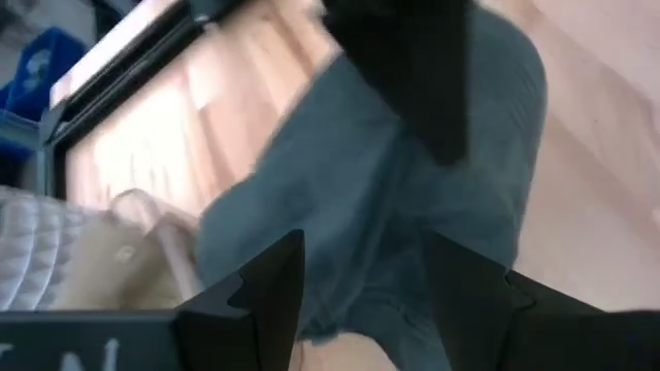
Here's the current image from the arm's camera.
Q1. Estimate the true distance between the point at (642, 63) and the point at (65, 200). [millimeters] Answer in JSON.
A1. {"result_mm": 634}

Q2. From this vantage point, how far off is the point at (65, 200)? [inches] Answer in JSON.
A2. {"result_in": 18.1}

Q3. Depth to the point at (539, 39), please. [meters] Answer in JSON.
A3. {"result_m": 0.256}

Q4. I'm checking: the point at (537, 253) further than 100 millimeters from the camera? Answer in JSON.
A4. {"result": true}

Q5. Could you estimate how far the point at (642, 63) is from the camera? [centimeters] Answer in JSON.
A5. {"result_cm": 22.1}

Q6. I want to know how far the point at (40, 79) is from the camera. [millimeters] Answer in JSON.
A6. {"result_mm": 2060}

